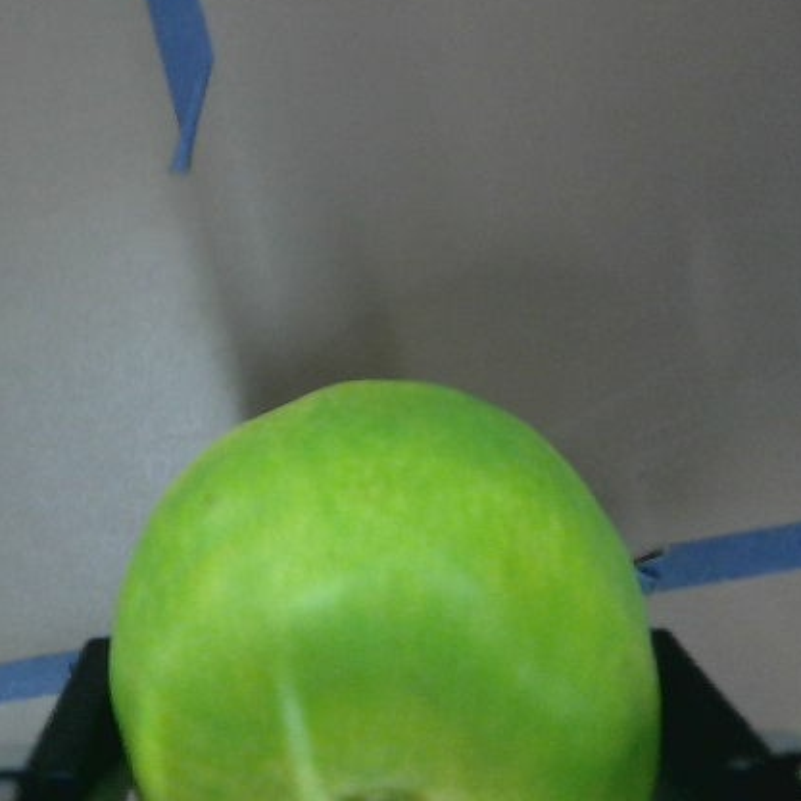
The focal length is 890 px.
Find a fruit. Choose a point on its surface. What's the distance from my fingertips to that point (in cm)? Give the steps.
Where the fingertips would meet: at (375, 667), depth ≈ 16.0 cm
Fruit: at (383, 604), depth ≈ 11.1 cm
Forward = object depth − fingertip depth = 11.1 − 16.0 = -4.9 cm
Right of the fingertips ≈ -0.2 cm
Down from the fingertips ≈ -2.6 cm
Total distance = √(forward² + right² + down²) = √((-4.9)² + (-0.2)² + (-2.6)²) = 5.6 cm
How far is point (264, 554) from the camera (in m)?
0.115
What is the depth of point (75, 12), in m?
0.167
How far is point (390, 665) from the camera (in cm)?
11.0
